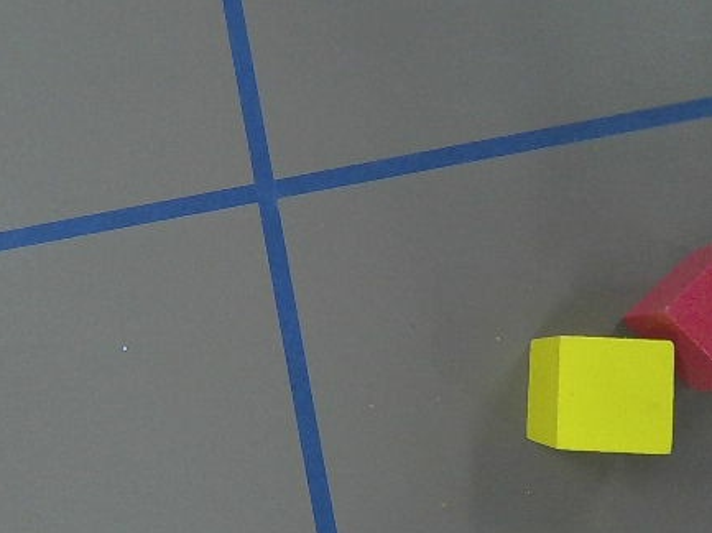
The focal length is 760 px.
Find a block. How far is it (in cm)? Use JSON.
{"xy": [601, 390], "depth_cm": 32.9}
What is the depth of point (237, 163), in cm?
39.6
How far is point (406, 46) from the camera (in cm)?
39.5
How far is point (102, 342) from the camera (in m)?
0.394
